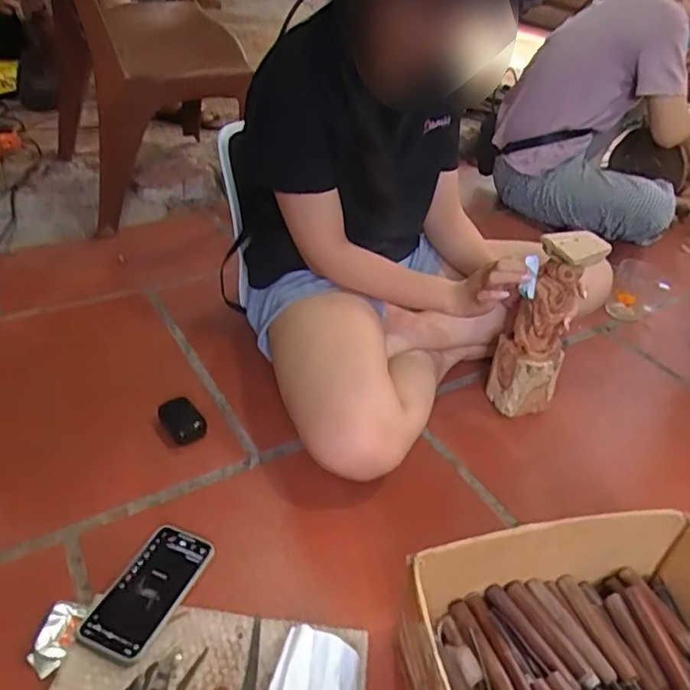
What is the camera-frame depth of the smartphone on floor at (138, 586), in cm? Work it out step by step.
Edge pixels: (190, 533), (100, 654)
Real size across the view ≈ 17.3 cm
Size in the image = √((190 - 100)² + (654 - 533)²) = 151 px
Focal length ≈ 600 px
Depth = focal length · real size / size in the image = 600 · 17.3 / 151 = 68.7 cm
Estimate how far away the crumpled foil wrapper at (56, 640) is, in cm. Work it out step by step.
Edge pixels: (75, 602), (38, 678)
Real size across the view ≈ 9.0 cm
Size in the image = √((75 - 38)² + (678 - 602)²) = 85 px
Depth = focal length · real size / size in the image = 600 · 9.0 / 85 = 63.5 cm
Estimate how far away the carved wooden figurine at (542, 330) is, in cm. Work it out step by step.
Edge pixels: (581, 231), (506, 417)
Real size across the view ≈ 30.3 cm
Size in the image = √((581 - 506)² + (417 - 231)²) = 201 px
Depth = focal length · real size / size in the image = 600 · 30.3 / 201 = 90.4 cm
